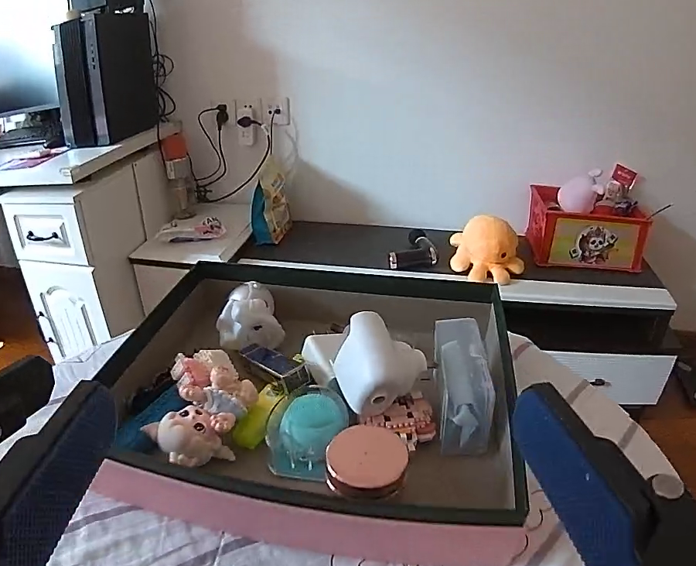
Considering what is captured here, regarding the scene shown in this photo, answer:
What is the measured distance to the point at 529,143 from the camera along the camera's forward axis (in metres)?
1.28

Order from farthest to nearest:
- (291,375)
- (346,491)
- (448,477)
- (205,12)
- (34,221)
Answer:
(205,12) → (34,221) → (291,375) → (448,477) → (346,491)

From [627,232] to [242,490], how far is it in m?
1.24

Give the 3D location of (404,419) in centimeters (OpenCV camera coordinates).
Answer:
(3.9, 9.2, 31.1)

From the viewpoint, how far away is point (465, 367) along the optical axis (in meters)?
0.30

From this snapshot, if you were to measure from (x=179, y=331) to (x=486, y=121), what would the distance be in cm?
114.7

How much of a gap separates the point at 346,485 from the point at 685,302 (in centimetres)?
169.8

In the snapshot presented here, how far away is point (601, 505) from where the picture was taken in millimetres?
76

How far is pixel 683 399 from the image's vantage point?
126.7 centimetres

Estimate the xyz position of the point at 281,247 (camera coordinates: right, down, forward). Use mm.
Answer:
(-189, -100, 1337)

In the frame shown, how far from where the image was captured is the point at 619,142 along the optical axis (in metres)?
1.23

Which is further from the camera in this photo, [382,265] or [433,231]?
[433,231]

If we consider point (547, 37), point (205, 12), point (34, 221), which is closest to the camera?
point (34, 221)

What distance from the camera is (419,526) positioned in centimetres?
21.8

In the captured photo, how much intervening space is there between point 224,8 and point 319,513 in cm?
141.5

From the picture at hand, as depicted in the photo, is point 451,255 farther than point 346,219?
No

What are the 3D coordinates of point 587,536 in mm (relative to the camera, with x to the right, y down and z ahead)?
(49, 52, 78)

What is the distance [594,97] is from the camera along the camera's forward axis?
1.18m

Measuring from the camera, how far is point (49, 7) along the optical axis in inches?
44.44

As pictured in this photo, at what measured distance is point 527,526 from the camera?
0.834ft

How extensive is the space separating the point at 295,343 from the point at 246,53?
1.16 meters

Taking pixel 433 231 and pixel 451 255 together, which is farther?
pixel 433 231

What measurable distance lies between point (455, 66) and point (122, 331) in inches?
47.12
